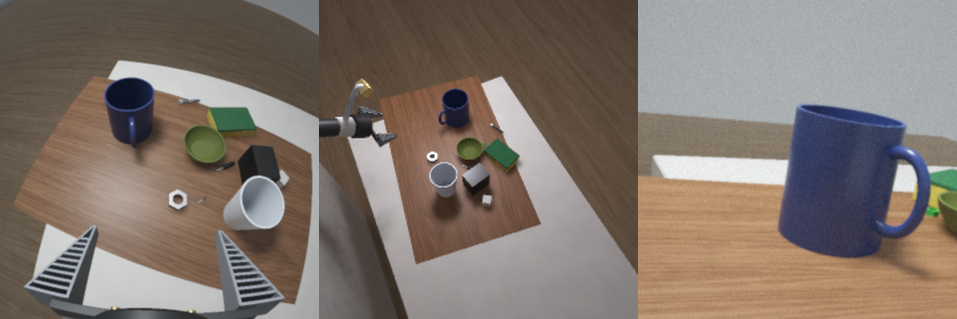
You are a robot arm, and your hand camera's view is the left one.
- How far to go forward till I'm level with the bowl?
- 30.3 cm
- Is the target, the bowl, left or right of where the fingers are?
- Right
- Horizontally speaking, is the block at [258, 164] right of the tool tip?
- Yes
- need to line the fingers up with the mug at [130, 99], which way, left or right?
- Left
